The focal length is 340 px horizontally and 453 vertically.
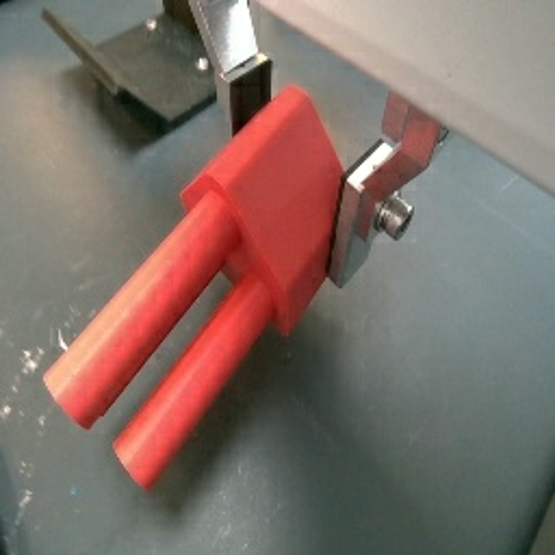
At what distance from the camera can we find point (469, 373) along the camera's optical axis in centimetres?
14.8

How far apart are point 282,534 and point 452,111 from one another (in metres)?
0.114

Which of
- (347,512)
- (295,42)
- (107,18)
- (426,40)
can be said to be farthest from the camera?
(107,18)

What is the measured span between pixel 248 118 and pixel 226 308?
0.067m

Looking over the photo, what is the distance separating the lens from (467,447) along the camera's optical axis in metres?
0.134

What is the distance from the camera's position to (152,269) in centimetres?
10.7

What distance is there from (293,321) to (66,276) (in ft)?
0.422

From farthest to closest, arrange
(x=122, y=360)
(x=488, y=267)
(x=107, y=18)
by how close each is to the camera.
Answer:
(x=107, y=18), (x=488, y=267), (x=122, y=360)

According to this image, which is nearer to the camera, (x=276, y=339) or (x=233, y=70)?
(x=233, y=70)

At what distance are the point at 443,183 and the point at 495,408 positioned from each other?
108 millimetres

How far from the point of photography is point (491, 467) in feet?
0.427

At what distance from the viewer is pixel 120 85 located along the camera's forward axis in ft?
0.656

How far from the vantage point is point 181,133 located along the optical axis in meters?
0.237

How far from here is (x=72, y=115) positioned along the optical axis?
25.2cm

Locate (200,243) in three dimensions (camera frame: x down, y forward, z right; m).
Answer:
(-0.009, 0.111, -0.023)

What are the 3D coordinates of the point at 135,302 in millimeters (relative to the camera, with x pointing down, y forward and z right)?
(5, 103, -41)

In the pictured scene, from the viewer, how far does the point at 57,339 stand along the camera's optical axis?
0.163m

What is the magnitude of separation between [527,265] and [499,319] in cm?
3.5

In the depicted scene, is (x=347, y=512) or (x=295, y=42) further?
(x=295, y=42)

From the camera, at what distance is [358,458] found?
5.25 inches

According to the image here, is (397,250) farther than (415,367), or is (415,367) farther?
(397,250)

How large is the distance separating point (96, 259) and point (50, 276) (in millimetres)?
24

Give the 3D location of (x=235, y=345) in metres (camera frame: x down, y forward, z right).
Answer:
(0.018, 0.120, -0.013)
